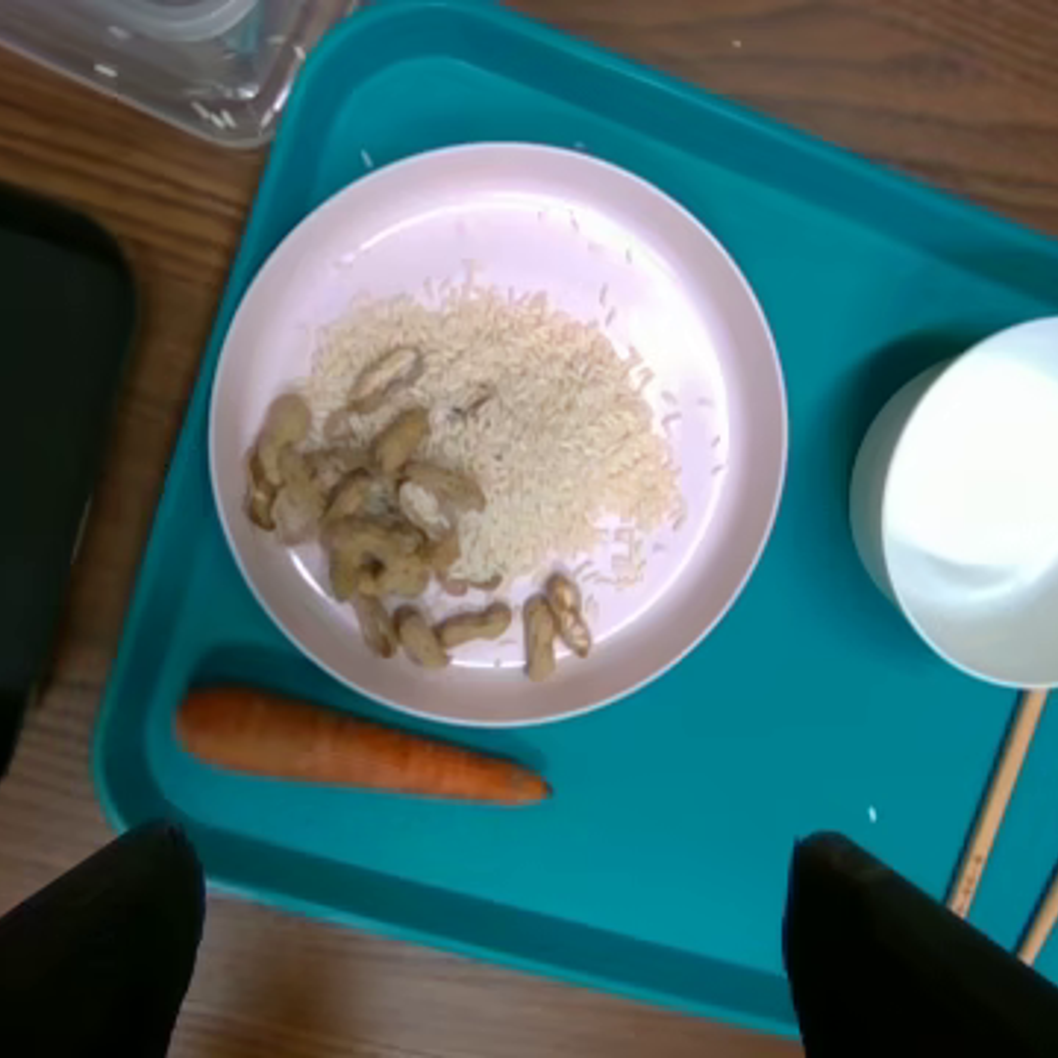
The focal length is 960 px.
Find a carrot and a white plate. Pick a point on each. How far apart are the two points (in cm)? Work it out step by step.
Carrot: pixel (254, 733), depth ≈ 30.6 cm
White plate: pixel (524, 216), depth ≈ 30.9 cm
Offset across the image ≈ 18.8 cm
Depth offset = 30.9 − 30.6 = 0.3 cm
Distance = √(offset across the image² + depth offset²) = √(18.8² + 0.3²) = 18.8 cm
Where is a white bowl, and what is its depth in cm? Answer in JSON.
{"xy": [1038, 468], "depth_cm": 34.5}
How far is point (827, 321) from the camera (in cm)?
33.2
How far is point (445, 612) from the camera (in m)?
0.327
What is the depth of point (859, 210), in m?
0.323
